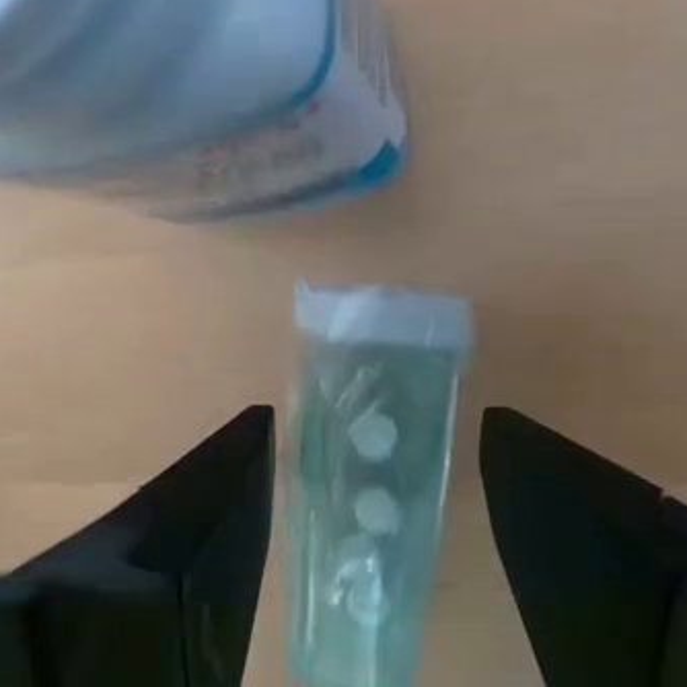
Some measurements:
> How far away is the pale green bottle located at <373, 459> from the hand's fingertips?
0.7cm
